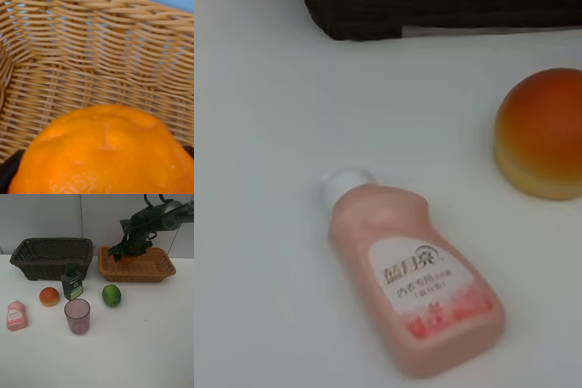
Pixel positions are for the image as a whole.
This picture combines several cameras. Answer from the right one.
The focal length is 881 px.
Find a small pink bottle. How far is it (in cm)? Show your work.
Pixel: (413, 298)
Opposite edges: (358, 291), (447, 242)
Size in pixels = √((447 − 358)² + (291 − 242)²) = 102 px
Physical size ≈ 5.0 cm
Distance from the camera = focal length × physical size ÷ size in pixels = 881 × 5.0 ÷ 102 = 43.2 cm
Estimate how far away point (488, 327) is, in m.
0.402
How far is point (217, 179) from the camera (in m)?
0.484
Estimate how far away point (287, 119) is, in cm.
51.0
